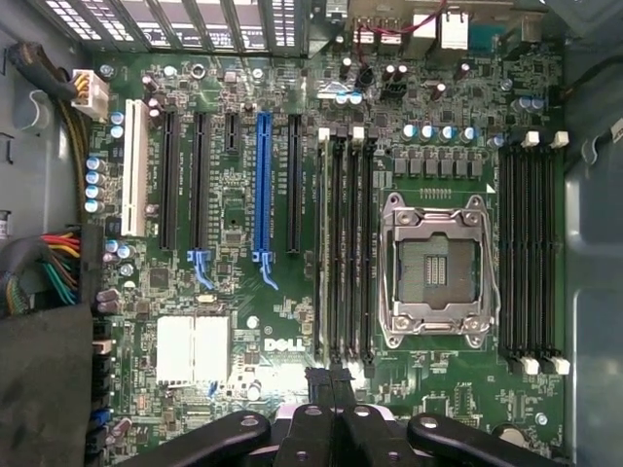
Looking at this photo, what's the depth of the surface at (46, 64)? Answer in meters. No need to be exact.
about 0.20m
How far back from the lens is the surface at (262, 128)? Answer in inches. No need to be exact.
about 10in
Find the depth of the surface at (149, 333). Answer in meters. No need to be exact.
about 0.25m
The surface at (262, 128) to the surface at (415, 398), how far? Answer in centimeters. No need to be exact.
about 21cm
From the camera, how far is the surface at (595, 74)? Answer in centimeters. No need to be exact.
about 24cm
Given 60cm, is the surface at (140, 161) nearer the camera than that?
yes
